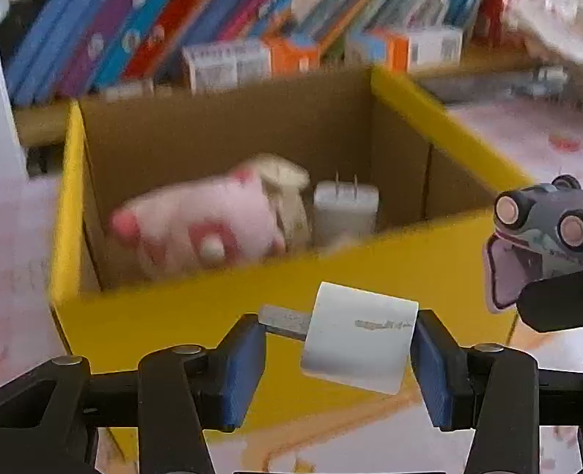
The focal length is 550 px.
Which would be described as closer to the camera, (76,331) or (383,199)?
(76,331)

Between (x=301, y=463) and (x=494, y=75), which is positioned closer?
(x=301, y=463)

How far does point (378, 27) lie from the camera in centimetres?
63.0

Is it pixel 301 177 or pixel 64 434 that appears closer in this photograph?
pixel 64 434

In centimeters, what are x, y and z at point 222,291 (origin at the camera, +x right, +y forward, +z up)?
(-2.7, 21.6, -2.2)

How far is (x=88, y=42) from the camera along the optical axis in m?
0.53

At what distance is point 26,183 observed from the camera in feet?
1.63

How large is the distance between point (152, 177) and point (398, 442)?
26.0 cm

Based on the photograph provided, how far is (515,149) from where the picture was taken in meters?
0.54

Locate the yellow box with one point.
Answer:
(224, 318)

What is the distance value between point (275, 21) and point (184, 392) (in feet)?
1.88

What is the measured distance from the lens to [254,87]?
0.39m

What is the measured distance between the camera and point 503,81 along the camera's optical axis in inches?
26.48

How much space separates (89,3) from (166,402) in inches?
21.28

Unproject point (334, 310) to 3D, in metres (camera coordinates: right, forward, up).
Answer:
(0.011, 0.138, -0.019)

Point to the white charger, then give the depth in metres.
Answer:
(359, 336), 0.136 metres

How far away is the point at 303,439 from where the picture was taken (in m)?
0.28

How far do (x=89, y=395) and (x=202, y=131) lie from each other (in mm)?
324

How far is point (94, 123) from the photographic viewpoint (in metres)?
0.37
